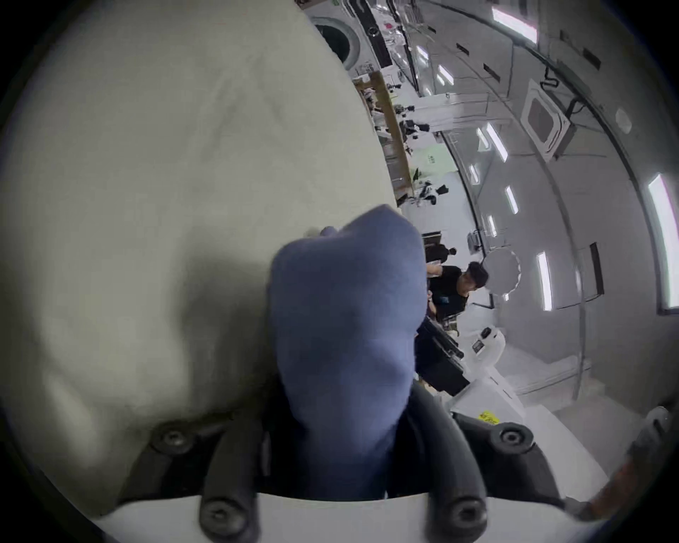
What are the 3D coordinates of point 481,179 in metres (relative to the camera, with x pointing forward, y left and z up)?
(6.106, -5.552, 3.668)

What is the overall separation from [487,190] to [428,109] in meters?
3.731

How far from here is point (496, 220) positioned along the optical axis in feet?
18.398

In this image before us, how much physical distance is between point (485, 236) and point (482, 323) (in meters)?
3.324

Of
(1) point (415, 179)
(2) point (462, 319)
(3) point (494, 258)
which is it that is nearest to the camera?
(3) point (494, 258)

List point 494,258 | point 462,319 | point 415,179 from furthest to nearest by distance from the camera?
point 462,319, point 415,179, point 494,258

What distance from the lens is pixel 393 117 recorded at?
47.37 inches

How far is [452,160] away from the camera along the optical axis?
4.165 metres

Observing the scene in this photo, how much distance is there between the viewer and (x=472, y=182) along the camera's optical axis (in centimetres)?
630.5

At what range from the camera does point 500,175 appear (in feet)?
18.107

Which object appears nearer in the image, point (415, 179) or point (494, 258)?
point (494, 258)

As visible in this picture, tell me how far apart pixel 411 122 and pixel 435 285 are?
3.762 m

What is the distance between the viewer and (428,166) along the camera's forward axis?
4336 millimetres

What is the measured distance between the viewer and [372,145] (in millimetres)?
552

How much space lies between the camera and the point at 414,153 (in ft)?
14.850

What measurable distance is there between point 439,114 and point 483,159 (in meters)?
3.178

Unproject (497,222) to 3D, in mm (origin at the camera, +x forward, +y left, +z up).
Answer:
(5592, -5586, 1765)

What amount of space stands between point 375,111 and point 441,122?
2.650 m

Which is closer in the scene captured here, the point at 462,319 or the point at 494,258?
the point at 494,258

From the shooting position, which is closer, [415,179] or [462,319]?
[415,179]

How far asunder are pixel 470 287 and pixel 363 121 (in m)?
1.510

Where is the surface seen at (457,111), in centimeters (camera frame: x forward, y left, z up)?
(432.4, -376.2, 513.3)

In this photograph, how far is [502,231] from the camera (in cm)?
547.3
